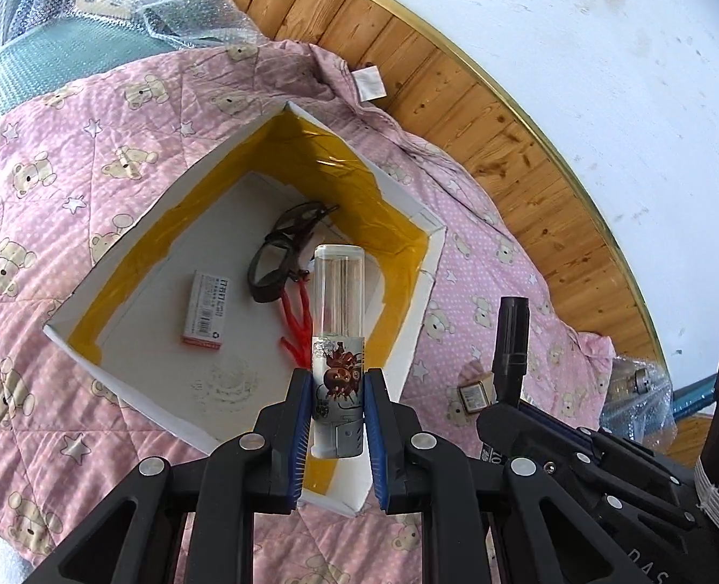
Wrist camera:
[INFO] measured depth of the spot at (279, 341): 32.0 cm
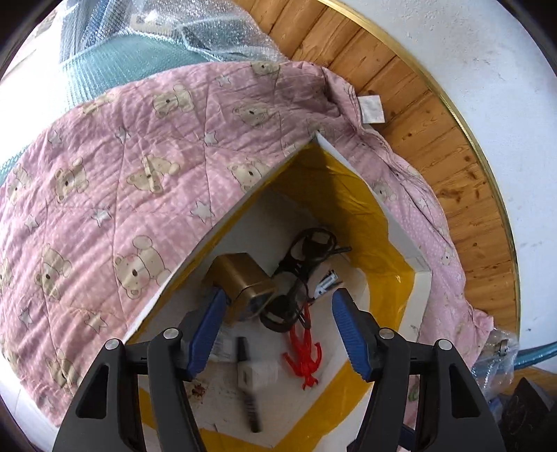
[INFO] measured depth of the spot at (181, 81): 23.8 cm
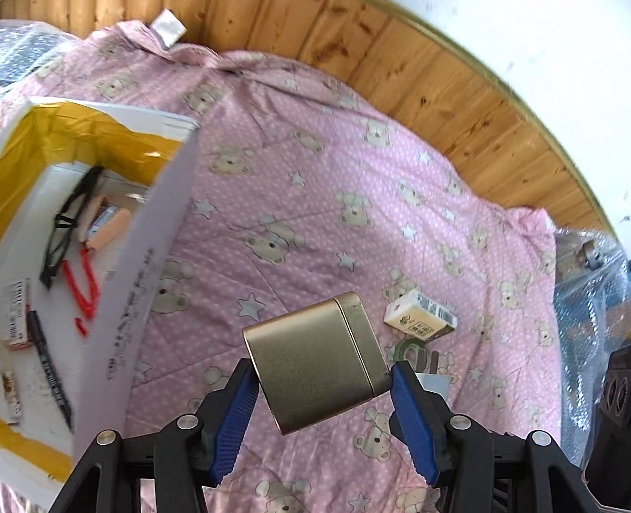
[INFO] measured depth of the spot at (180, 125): 21.0 cm
